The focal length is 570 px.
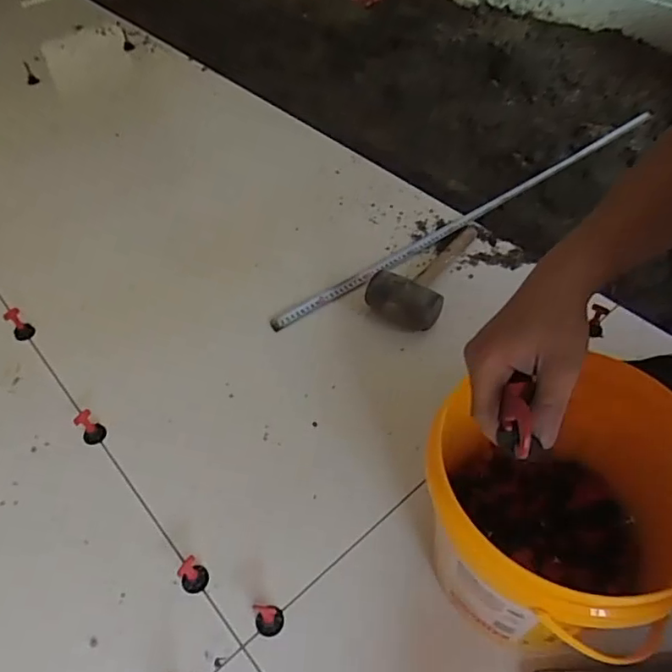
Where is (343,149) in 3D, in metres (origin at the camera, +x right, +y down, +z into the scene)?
(0.016, -0.425, 1.290)

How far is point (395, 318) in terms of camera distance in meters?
0.89

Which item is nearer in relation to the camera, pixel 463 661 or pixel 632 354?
pixel 463 661

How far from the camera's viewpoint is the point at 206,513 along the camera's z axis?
0.72 m

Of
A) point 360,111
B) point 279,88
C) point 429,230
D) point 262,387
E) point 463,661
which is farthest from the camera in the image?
point 279,88

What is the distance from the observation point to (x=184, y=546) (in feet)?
2.28

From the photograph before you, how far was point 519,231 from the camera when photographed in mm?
1093

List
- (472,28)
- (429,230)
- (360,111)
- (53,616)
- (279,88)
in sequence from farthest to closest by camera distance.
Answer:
(472,28) → (279,88) → (360,111) → (429,230) → (53,616)

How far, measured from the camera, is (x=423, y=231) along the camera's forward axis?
1.07 meters

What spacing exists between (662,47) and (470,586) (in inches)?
61.77

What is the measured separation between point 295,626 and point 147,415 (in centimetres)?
35.1

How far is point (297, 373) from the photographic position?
848 mm

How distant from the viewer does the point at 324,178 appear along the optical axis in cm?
119.0

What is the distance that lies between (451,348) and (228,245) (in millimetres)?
437

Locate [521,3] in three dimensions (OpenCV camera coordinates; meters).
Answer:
(0.588, -1.052, 1.794)

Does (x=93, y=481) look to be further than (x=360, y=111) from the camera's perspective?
No

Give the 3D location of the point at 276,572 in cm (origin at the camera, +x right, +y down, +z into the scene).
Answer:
(-7.2, 28.3, 67.9)

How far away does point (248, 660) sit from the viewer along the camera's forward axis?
612mm

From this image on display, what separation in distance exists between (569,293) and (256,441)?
500mm

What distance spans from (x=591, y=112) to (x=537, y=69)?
19.7 cm

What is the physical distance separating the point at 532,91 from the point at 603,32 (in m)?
0.37

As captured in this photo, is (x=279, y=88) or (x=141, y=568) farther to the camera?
(x=279, y=88)

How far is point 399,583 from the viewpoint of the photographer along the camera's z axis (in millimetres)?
762
